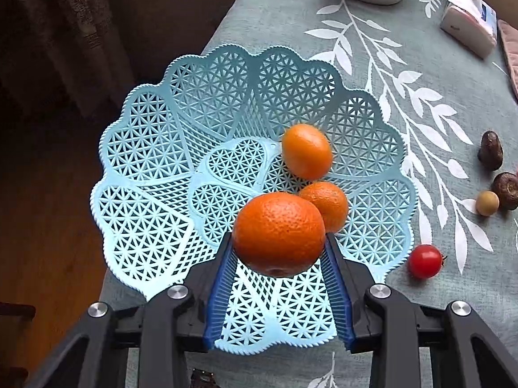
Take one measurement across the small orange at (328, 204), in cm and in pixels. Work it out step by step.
True size ≈ 3.5 cm
Endpoints: (312, 183), (344, 223)
Size in pixels = sqrt((344 - 312)^2 + (223 - 183)^2) = 51 px
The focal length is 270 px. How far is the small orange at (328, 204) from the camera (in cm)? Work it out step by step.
Depth = focal length * true size / size in pixels = 270 * 3.5 / 51 = 18.5 cm
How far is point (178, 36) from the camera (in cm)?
79.8
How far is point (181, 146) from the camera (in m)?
0.20
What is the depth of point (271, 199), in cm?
10.7
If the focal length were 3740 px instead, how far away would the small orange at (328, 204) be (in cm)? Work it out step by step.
Depth = focal length * true size / size in pixels = 3740 * 3.5 / 51 = 256.7 cm
